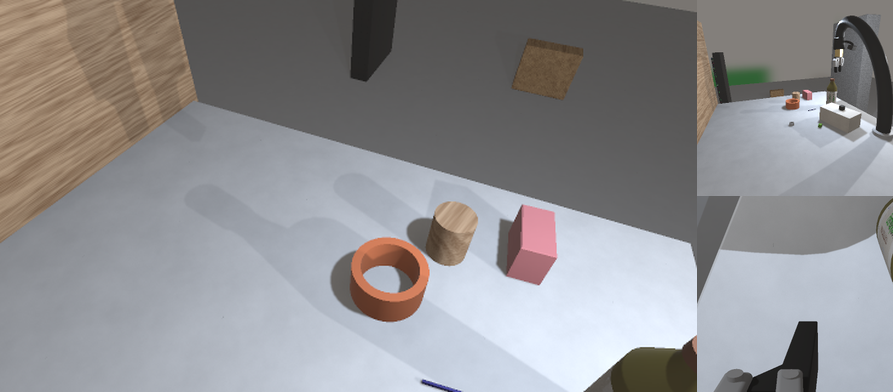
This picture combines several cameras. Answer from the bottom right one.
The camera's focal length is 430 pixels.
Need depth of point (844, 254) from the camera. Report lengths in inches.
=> 15.4 in, roughly.
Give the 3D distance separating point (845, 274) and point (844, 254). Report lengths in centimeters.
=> Close to 1.9 cm.
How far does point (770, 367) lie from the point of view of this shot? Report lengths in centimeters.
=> Around 43.8 cm.
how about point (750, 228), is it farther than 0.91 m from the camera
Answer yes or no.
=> No.
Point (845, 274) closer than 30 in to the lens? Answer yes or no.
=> Yes.
